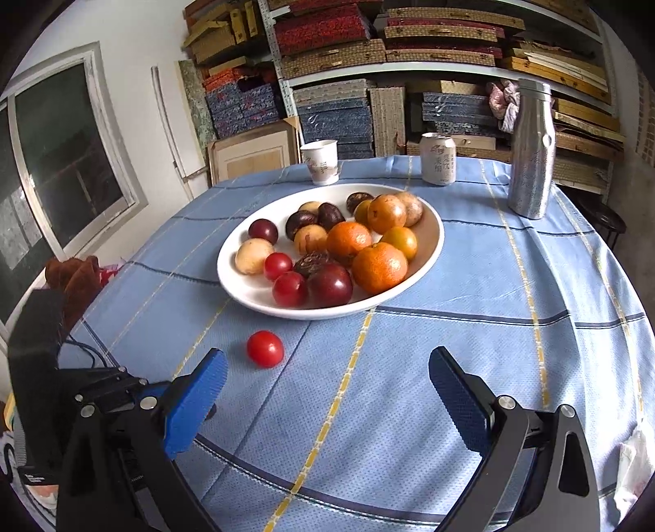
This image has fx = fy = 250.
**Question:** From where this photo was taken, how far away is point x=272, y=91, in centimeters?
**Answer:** Approximately 114.0 cm.

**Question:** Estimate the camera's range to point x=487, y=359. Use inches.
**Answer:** Approximately 6.3 in.

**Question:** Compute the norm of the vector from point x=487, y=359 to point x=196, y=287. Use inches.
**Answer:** Approximately 13.2 in.

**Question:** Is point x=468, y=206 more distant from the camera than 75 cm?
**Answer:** No.

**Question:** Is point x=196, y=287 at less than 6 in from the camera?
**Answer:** No.

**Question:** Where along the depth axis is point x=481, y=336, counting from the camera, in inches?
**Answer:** Approximately 7.0 in.

